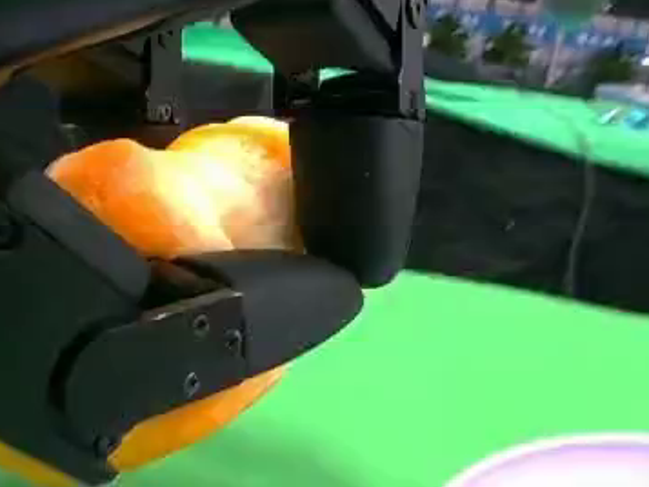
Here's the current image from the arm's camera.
**Question:** Does the surface at (449,351) lie farther from the camera than the surface at (317,378)?
(A) Yes (B) No
**Answer:** (A)

**Question:** What depth does the camera see the surface at (397,377) at?
(A) 12.3 inches (B) 5.7 inches
**Answer:** (A)

**Question:** Tell which is farther away: the surface at (508,113) or the surface at (488,22).
(A) the surface at (488,22) (B) the surface at (508,113)
**Answer:** (A)

